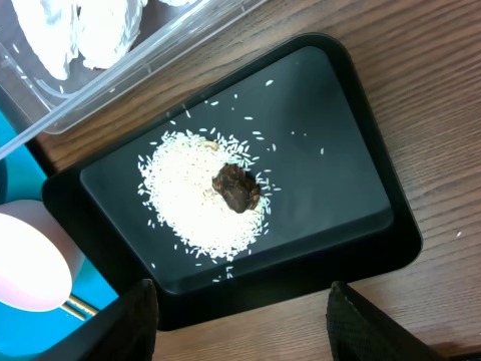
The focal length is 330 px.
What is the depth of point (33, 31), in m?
0.24
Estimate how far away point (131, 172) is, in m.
0.30
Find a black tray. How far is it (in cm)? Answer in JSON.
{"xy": [342, 236], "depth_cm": 28.9}
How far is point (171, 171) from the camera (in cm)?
28.9
